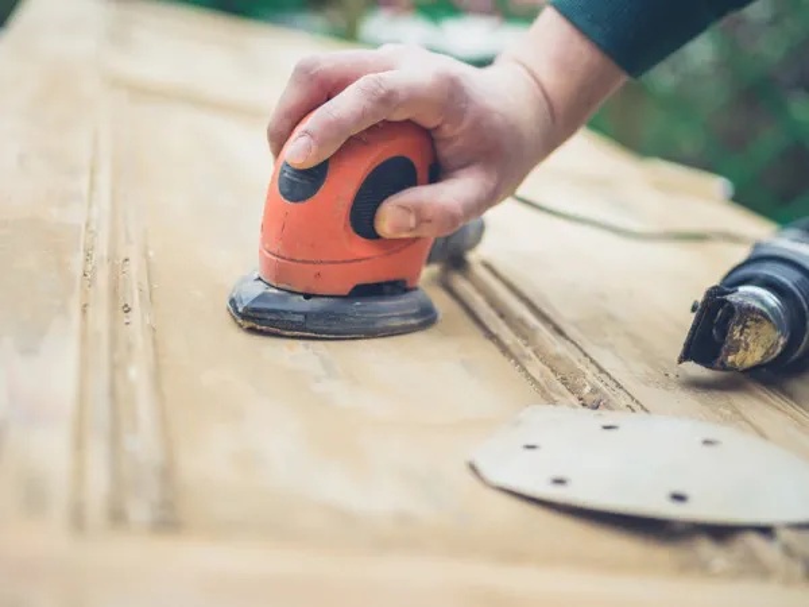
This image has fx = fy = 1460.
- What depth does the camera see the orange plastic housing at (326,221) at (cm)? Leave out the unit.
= 65.7
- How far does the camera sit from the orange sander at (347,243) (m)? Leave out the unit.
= 0.666
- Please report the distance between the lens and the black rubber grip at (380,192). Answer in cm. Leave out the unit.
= 66.7
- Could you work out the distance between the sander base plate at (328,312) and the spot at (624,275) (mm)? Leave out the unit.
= 229
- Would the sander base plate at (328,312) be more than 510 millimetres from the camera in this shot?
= yes
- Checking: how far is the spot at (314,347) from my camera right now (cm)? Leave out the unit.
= 65.4
